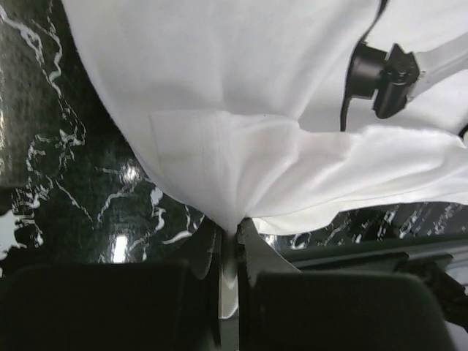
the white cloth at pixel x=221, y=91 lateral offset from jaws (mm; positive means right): -8
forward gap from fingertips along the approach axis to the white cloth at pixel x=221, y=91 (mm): 87
